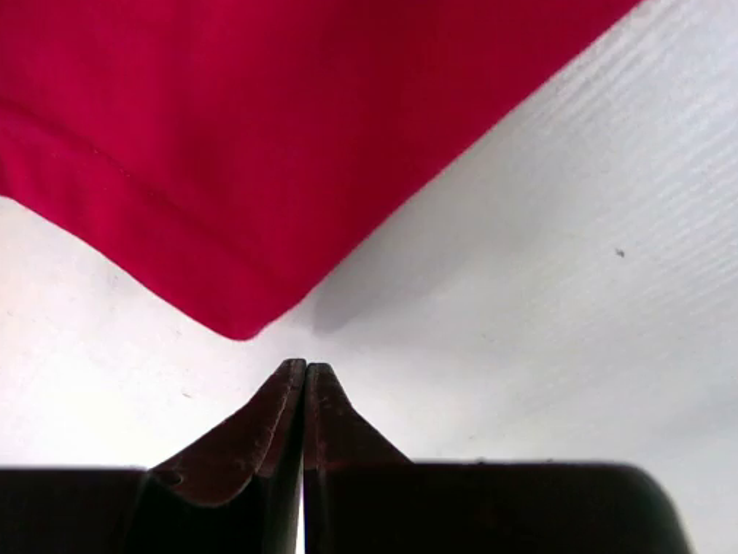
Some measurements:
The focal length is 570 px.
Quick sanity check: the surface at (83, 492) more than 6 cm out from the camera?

no

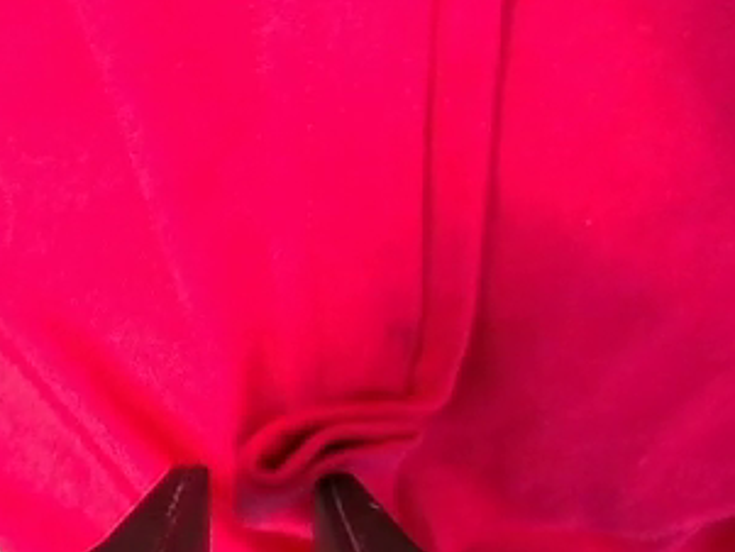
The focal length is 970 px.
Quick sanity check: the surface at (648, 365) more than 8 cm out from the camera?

yes

